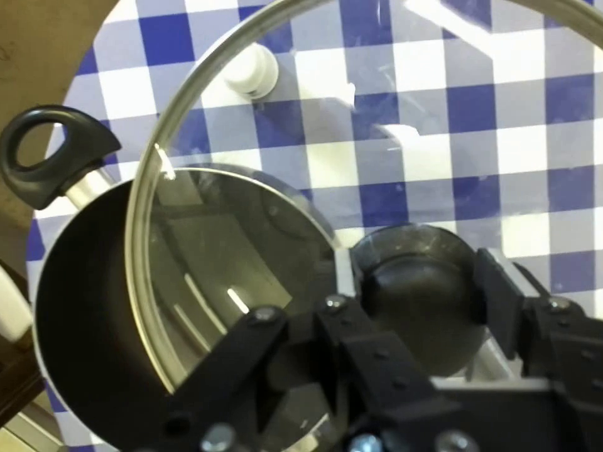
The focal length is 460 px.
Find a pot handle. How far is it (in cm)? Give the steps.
Pixel: (41, 181)
Opposite edges: (5, 181), (92, 116)
Size in pixels = sqrt((92 - 5)**2 + (181 - 116)**2) = 109 px
Actual size ~ 8.0 cm
Depth = focal length * actual size / size in pixels = 460 * 8.0 / 109 = 33.8 cm
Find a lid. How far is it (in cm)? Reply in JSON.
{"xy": [448, 117], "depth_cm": 42.1}
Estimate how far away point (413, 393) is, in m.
0.09
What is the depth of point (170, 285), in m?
0.23
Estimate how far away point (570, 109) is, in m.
0.42
